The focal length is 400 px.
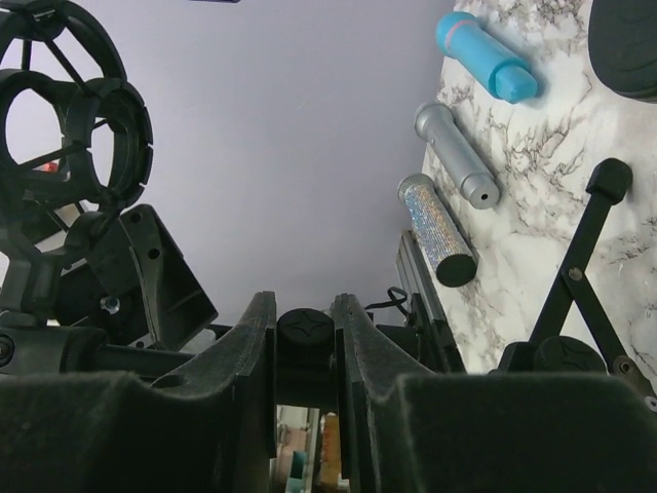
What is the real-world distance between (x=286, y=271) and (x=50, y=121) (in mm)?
459

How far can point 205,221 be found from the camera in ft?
2.483

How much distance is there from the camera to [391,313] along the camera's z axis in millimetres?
748

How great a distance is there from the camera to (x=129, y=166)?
31.9 cm

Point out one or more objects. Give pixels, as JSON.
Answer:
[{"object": "blue microphone", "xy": [484, 51]}]

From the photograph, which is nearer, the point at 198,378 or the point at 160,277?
the point at 198,378

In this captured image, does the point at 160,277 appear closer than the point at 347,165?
Yes

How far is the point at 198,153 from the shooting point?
27.65 inches

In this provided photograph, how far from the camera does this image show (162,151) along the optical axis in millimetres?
702

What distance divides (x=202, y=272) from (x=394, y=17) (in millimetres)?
567

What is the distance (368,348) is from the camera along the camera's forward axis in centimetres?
9.0

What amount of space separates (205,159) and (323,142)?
0.689 ft

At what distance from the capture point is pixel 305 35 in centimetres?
62.1

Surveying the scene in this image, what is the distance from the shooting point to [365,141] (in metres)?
0.687

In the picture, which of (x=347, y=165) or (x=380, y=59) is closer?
(x=380, y=59)

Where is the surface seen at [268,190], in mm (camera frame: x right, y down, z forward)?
(-113, -105, 729)

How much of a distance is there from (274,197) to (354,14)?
32.3 cm

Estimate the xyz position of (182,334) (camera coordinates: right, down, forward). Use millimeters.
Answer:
(-112, 64, 301)
